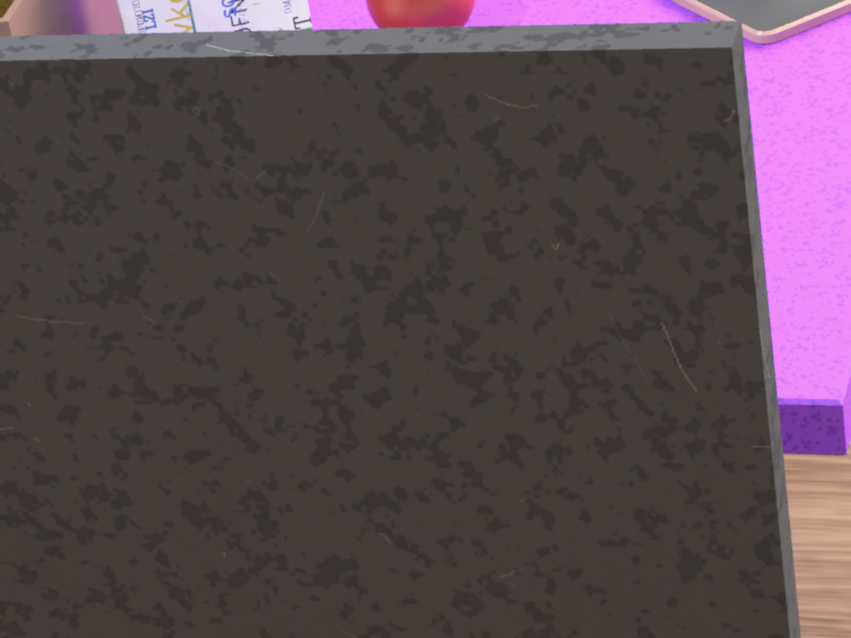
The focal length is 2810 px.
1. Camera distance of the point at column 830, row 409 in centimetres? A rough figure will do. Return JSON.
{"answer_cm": 124}
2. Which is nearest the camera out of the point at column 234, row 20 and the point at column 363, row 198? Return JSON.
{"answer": "point at column 363, row 198"}
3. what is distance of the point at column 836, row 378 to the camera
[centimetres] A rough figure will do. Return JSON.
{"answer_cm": 125}
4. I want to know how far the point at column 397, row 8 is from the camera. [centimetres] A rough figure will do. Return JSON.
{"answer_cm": 158}
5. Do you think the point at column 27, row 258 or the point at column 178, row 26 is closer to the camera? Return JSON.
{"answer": "point at column 27, row 258"}
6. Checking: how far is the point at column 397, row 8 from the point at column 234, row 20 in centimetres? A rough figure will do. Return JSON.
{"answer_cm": 12}
